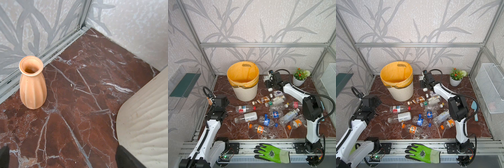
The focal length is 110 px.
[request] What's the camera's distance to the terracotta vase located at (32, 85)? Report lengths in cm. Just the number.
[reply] 18.8
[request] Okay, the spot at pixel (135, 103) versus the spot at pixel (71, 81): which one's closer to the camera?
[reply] spot at pixel (135, 103)
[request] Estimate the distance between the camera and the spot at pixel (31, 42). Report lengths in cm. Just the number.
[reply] 35.0
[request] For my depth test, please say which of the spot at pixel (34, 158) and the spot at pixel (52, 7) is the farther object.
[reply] spot at pixel (52, 7)
